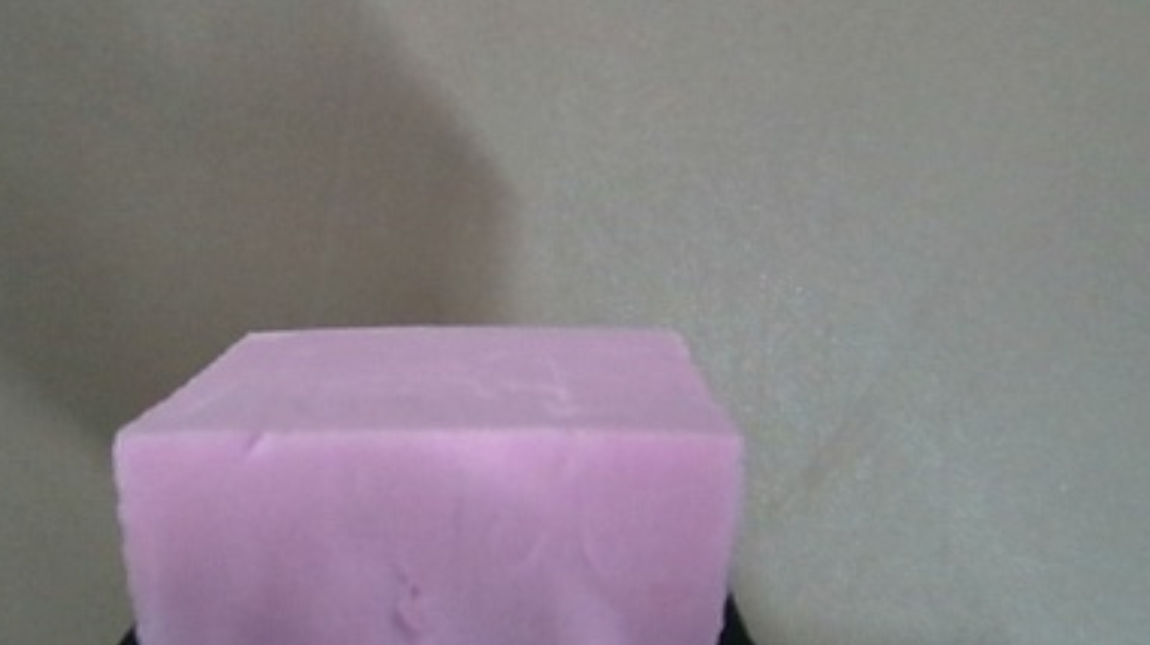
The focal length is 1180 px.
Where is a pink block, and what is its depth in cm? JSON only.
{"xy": [434, 555], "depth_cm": 11.8}
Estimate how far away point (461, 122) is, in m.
0.211
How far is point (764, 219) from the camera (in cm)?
22.4
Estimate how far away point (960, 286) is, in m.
0.233
